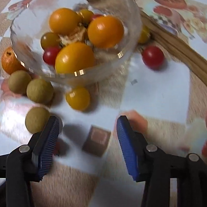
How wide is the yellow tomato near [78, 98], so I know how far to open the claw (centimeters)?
2.1 centimeters

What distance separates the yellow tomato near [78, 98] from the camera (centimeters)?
12.5 centimeters

